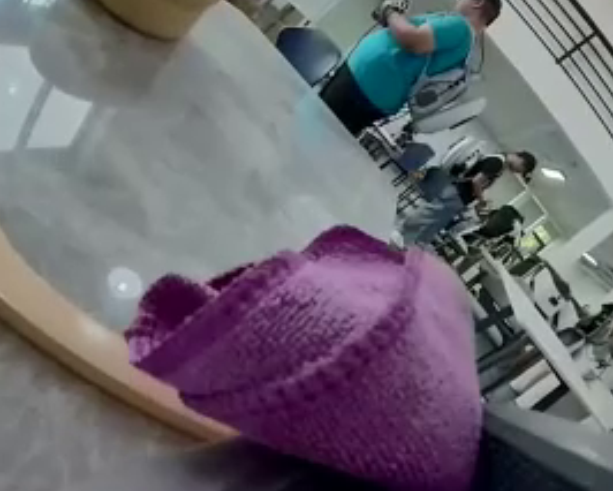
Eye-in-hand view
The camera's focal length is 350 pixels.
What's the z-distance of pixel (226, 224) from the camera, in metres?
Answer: Depth: 0.257 m.
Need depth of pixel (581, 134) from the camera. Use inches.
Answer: 130.0 in.
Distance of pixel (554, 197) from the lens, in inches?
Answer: About 213.0 in.
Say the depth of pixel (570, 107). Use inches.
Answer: Approximately 129.3 in.
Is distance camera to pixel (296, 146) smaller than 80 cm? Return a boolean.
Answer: True
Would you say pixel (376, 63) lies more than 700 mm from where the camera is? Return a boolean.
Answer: True
